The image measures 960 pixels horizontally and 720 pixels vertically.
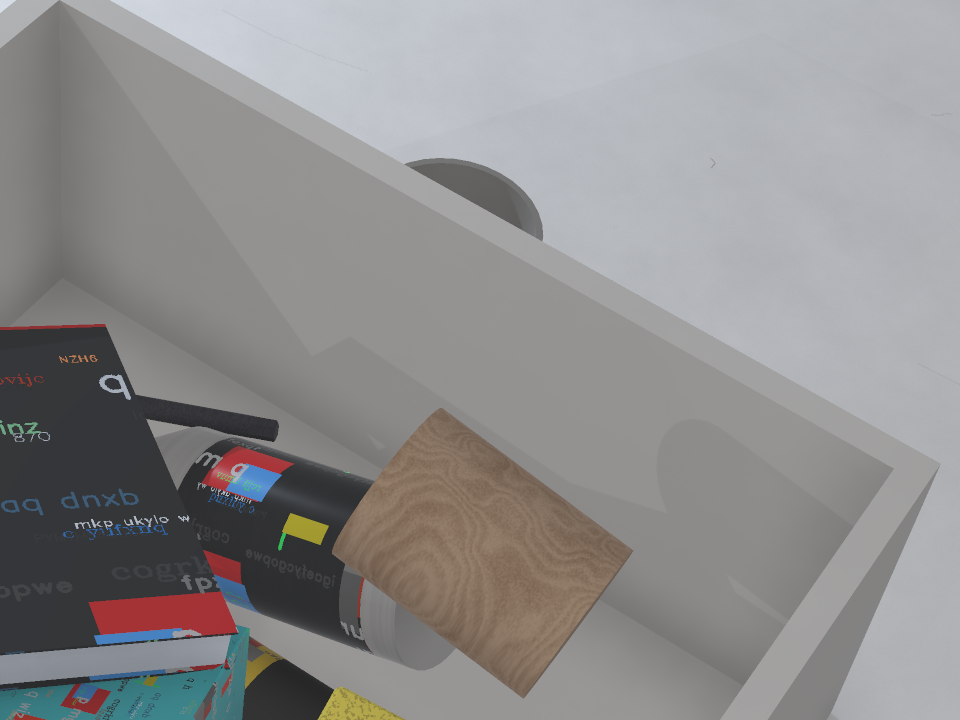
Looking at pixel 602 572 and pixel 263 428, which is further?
pixel 263 428

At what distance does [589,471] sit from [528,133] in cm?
27.3

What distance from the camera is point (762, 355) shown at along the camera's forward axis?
1131 millimetres

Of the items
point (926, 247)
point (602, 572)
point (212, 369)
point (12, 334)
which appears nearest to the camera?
point (602, 572)

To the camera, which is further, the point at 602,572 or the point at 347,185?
the point at 347,185

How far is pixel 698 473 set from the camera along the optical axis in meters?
0.942

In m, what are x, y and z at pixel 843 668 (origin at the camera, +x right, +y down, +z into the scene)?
(0.141, 0.119, 0.958)

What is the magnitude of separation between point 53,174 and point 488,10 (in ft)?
0.968

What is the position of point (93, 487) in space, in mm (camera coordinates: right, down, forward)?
(-134, 44, 856)

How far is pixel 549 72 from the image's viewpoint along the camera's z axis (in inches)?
48.53

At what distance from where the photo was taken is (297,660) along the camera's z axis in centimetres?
99.4

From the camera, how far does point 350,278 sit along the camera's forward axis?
98.7cm

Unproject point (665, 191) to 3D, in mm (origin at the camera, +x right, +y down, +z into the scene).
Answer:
(89, -81, 1190)

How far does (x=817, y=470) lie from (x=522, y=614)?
0.476ft

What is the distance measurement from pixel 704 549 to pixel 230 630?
0.232 meters

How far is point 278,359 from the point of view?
1.051 meters

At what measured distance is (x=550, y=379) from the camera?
0.956 m

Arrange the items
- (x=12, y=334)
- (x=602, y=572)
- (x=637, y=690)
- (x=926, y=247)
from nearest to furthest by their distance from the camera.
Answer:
1. (x=602, y=572)
2. (x=12, y=334)
3. (x=637, y=690)
4. (x=926, y=247)

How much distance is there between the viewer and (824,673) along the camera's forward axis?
35.39 inches

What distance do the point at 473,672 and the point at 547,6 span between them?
40.5 centimetres

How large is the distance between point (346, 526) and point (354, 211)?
6.74 inches

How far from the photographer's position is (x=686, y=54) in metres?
1.253
